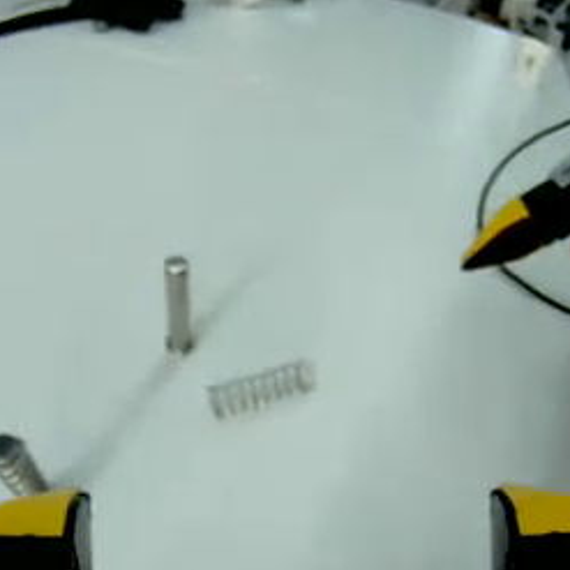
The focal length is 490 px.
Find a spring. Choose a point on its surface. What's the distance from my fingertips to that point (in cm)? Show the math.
Where the fingertips would meet: at (297, 496), depth ≈ 11.6 cm
Spring: at (252, 393), depth ≈ 24.1 cm
Forward = object depth - fingertip depth = 24.1 - 11.6 = 12.5 cm
Right of the fingertips ≈ -1.9 cm
Down from the fingertips ≈ 0.5 cm
Straight-line distance = √(forward² + right² + down²) = √(12.5² + (-1.9)² + 0.5²) = 12.7 cm
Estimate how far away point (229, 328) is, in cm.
27.4
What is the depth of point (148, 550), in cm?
17.3
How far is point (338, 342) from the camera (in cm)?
27.5
